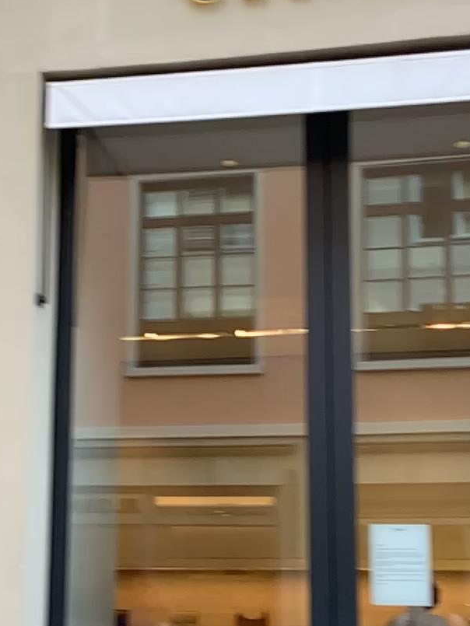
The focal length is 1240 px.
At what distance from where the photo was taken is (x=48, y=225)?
4.91m

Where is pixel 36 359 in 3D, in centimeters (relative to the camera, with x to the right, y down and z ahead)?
(-76, 18, 474)

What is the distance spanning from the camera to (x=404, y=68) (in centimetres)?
471

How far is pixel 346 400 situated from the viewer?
15.8ft

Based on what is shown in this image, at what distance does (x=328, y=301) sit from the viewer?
4827 millimetres

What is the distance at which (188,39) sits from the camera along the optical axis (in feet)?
16.4

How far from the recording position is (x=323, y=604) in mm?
4613

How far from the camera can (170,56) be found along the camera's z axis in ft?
16.2

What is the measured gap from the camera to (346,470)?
186 inches

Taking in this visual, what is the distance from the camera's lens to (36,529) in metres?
4.57
